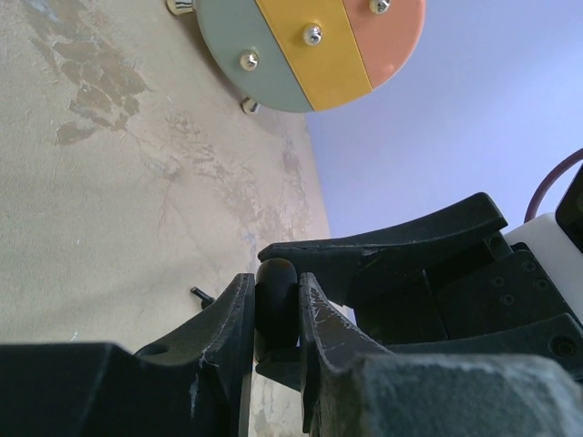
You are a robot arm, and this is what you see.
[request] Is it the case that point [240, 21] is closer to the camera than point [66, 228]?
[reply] no
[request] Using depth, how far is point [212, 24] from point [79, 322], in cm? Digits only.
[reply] 31.9
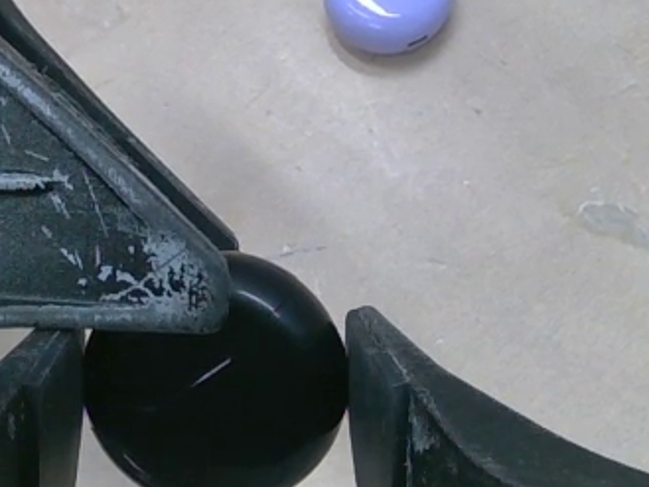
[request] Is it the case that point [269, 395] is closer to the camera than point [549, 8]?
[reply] yes
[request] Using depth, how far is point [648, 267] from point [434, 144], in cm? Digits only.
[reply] 8.6
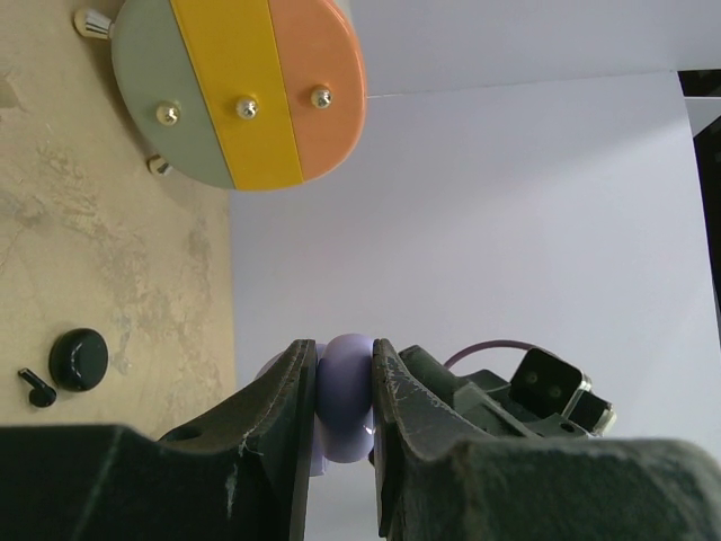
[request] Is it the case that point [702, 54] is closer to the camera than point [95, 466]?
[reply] no
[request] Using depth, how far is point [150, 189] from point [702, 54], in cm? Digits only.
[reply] 102.8
